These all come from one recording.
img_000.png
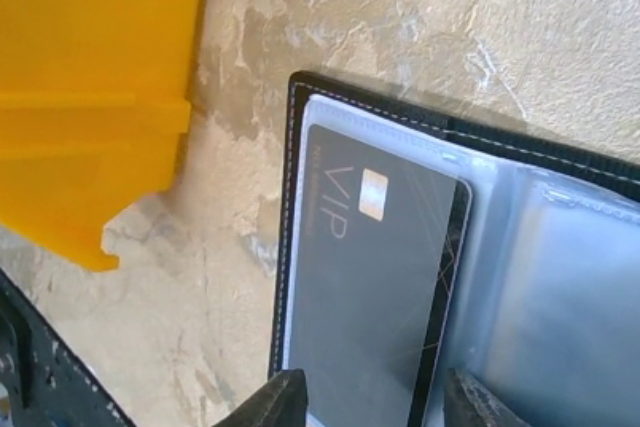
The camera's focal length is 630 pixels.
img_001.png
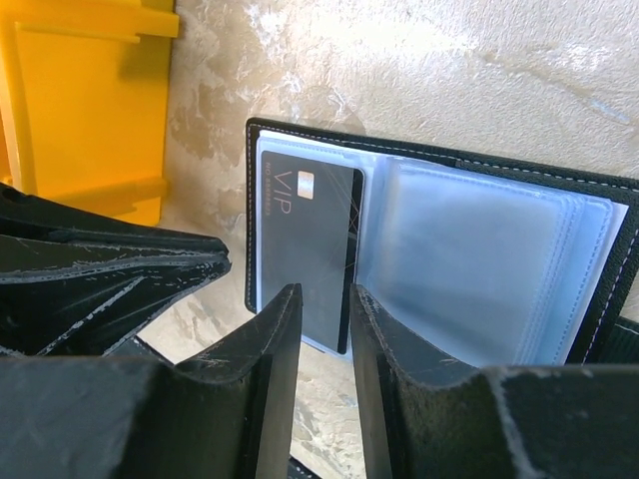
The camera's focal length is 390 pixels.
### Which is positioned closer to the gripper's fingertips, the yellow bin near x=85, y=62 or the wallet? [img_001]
the wallet

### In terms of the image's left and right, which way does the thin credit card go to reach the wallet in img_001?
right

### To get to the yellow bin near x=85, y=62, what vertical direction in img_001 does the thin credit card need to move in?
up

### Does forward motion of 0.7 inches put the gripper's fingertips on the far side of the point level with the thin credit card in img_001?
nope

